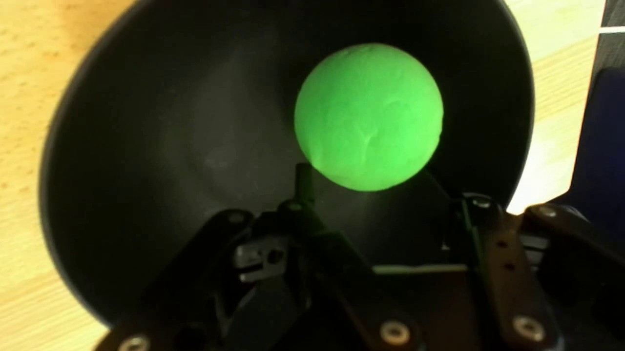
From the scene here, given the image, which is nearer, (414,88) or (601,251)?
(601,251)

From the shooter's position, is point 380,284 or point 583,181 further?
point 583,181

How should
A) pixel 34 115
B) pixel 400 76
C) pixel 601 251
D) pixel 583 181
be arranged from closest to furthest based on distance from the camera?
pixel 601 251
pixel 400 76
pixel 34 115
pixel 583 181

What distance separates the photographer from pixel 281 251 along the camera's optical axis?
0.380 ft

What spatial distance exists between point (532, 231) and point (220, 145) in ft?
0.434

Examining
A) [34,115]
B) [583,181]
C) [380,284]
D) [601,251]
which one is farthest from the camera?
[583,181]

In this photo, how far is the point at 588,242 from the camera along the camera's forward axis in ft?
0.339

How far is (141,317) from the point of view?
7.8cm

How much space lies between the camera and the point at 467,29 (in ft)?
0.420

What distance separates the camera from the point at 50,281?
184 millimetres

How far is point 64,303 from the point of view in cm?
19.4

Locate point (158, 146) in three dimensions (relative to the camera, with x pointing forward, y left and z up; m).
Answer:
(0.148, 0.064, 0.013)

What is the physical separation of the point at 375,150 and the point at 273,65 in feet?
0.212

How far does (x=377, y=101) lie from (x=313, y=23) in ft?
0.171

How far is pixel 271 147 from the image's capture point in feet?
0.593

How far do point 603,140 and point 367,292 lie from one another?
5.943 ft

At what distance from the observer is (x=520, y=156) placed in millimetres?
148

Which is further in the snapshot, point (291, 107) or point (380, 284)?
point (291, 107)

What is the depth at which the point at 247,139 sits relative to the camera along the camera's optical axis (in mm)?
174

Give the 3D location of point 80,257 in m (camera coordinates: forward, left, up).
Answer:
(0.114, 0.075, -0.026)

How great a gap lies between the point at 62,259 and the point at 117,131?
0.142ft

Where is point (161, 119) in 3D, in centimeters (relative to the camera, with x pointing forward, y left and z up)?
(14.3, 6.1, 2.3)

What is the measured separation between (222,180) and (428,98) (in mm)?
106
